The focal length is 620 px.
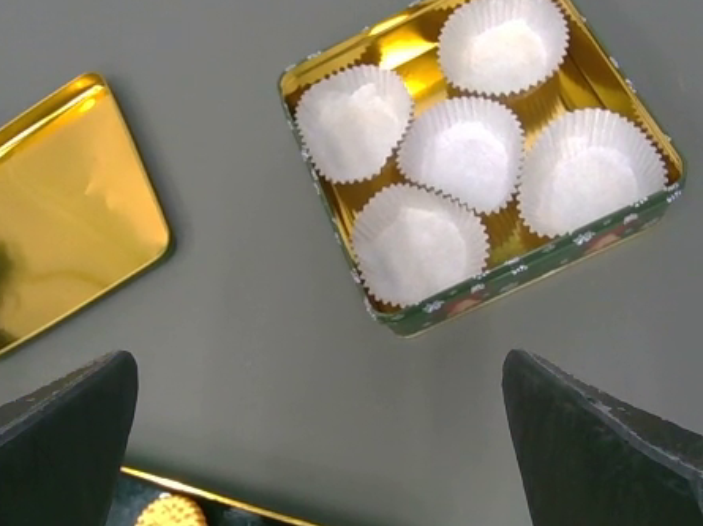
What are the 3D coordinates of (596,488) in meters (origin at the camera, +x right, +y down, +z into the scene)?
(0.039, 0.036, 0.098)

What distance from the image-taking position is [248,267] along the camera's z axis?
39.3 centimetres

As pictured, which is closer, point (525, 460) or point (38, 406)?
point (38, 406)

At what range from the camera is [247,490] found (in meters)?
0.35

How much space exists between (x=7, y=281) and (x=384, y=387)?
29.0 cm

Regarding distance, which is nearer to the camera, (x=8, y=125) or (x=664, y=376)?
(x=664, y=376)

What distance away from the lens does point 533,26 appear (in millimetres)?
350

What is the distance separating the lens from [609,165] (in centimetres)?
32.1

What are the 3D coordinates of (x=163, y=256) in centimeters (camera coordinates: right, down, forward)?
(-12.4, -0.4, 40.6)

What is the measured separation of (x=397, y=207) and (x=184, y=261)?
0.495 ft

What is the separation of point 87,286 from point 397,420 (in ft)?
0.76

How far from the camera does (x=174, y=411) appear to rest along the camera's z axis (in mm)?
376

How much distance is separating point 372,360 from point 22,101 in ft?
1.18

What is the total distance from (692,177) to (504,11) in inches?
5.43

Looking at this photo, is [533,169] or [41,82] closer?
[533,169]

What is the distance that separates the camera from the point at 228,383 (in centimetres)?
37.3

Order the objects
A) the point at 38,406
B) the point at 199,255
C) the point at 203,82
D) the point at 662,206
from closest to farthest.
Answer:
1. the point at 38,406
2. the point at 662,206
3. the point at 199,255
4. the point at 203,82

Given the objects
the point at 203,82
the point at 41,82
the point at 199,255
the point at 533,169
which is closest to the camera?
the point at 533,169

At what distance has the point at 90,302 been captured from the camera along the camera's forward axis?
411mm

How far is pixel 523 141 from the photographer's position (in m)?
0.34

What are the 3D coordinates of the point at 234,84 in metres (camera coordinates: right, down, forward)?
(-0.083, -0.126, 0.438)

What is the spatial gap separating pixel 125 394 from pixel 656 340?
274mm

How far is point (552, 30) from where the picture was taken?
34.6 cm
